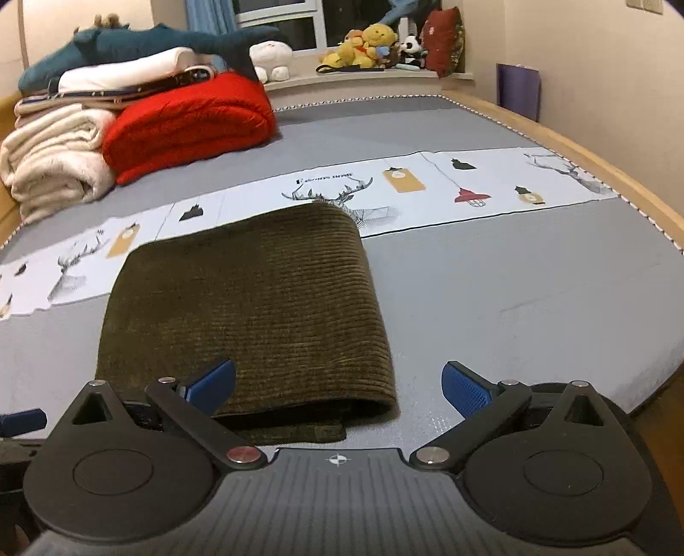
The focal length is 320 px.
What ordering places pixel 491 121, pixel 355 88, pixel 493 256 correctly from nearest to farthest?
pixel 493 256
pixel 491 121
pixel 355 88

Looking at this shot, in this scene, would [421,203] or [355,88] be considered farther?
[355,88]

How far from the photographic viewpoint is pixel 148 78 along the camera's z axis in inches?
29.05

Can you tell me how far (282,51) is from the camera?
1166mm

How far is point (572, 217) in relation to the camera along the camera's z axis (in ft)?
1.574

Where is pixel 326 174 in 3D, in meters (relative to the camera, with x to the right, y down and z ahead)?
(-0.027, -0.252, 0.680)

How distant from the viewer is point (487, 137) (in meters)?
0.816

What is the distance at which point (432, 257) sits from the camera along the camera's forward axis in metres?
0.430

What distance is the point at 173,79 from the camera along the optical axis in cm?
77.6

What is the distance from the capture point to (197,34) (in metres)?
0.773

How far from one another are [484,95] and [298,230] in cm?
150.5

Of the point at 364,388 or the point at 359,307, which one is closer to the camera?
the point at 364,388

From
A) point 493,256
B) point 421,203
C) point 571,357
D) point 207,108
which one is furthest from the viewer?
point 207,108

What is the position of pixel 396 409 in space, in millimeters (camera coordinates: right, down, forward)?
(52, 109, 272)

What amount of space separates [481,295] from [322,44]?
2211 millimetres

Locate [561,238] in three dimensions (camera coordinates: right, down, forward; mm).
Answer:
(370, -82, 435)

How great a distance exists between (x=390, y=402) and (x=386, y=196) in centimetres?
42.5

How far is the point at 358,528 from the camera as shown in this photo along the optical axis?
39 mm

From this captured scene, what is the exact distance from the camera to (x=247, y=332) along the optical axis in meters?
0.298

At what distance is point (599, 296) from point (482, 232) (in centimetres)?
21.2

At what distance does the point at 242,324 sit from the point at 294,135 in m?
0.839

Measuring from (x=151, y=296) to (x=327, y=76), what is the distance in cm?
133.7
